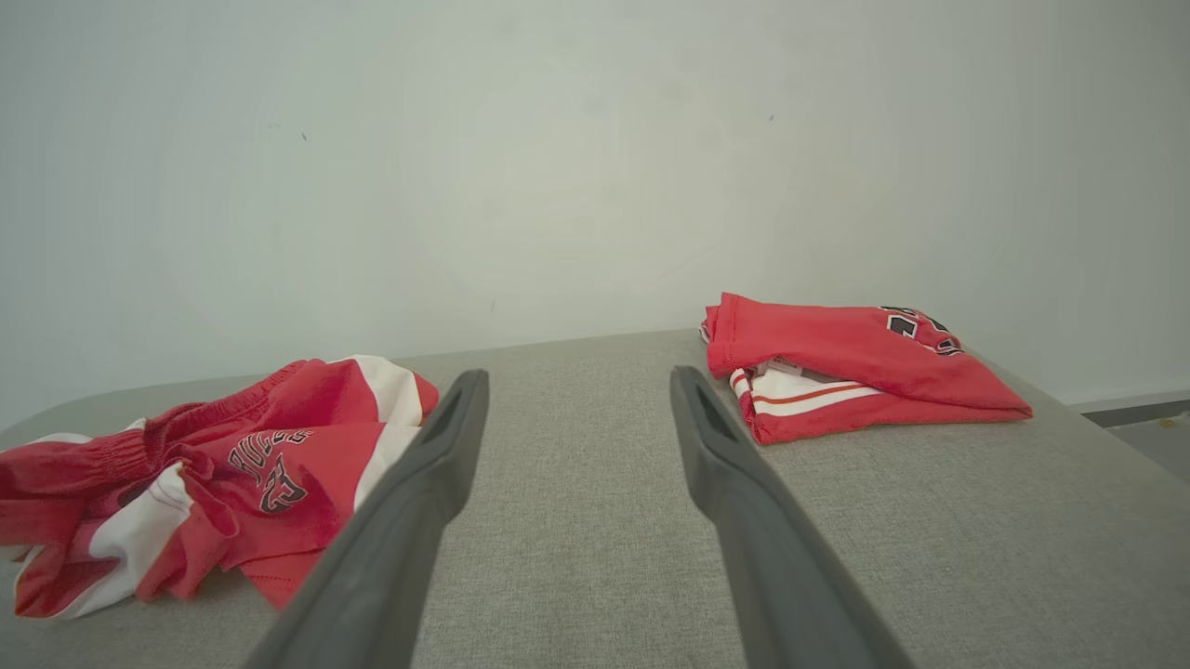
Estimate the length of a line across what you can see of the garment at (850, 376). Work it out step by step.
True size ≈ 20.8 cm
Edges: (708, 365), (1010, 390)
Size in pixels = sqrt((1010 - 708)^2 + (390 - 365)^2) = 303 px
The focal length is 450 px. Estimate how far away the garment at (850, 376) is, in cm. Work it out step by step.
Depth = focal length * true size / size in pixels = 450 * 20.8 / 303 = 30.9 cm
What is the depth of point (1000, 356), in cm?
66.3
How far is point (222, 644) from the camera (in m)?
0.213
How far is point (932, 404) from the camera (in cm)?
30.7
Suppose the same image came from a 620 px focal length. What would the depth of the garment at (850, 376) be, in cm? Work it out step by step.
Depth = focal length * true size / size in pixels = 620 * 20.8 / 303 = 42.6 cm
